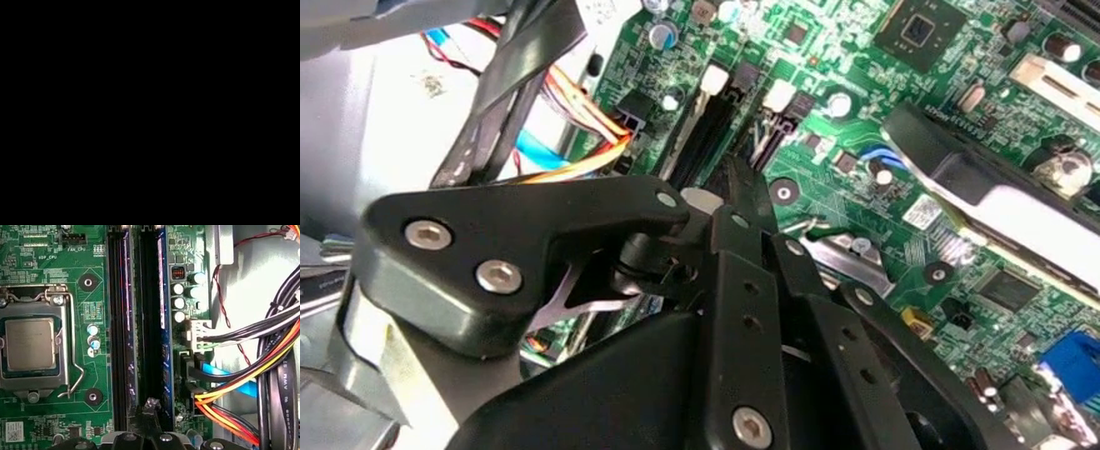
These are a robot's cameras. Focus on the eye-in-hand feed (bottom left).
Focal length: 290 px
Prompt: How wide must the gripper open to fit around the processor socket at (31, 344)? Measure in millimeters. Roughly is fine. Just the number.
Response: 30

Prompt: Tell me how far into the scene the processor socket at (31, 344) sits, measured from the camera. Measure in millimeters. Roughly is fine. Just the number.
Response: 182

